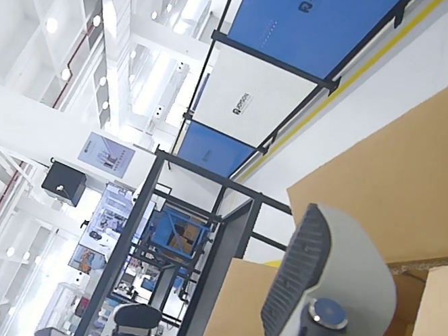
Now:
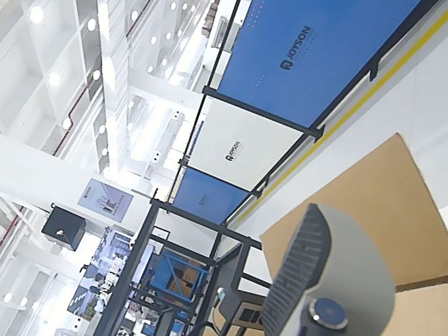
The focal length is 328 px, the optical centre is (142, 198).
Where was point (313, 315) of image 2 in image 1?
on the gripper
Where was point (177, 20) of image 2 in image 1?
out of view
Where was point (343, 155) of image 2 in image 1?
[359, 109]
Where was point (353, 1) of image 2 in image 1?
out of view
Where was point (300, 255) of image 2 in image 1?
on the gripper
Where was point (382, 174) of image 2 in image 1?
out of view
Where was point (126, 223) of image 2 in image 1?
[127, 179]
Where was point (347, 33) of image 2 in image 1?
out of view
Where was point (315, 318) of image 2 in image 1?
on the gripper
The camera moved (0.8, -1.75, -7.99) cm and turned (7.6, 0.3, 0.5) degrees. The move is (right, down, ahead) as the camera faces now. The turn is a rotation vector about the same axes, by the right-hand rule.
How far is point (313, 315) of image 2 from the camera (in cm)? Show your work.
Match in image 1: it moves with the camera, so can't triangulate
Depth by eye ~ 7.2 cm
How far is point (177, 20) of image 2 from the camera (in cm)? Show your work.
Match in image 1: out of view, so can't triangulate
Depth by eye ~ 578.2 cm
